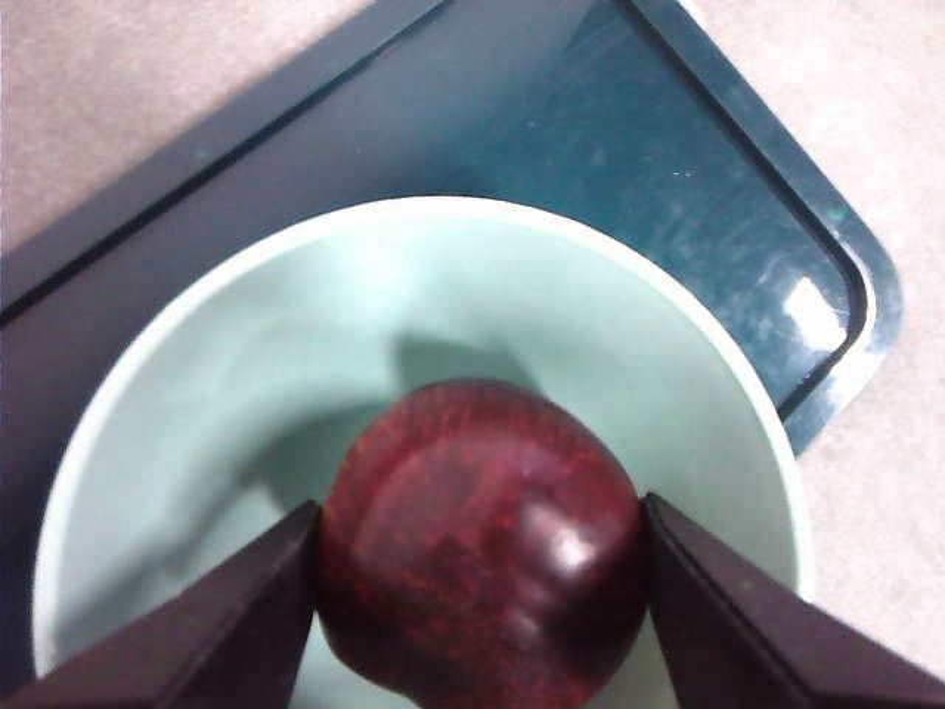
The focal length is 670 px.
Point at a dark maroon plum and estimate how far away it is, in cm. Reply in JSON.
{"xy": [480, 545], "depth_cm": 9.5}
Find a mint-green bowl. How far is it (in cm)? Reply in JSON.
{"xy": [443, 281], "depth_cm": 13.9}
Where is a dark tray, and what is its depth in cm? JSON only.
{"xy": [592, 120], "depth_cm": 18.7}
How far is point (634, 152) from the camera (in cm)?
18.8
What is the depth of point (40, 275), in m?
0.149
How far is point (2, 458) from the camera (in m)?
0.144
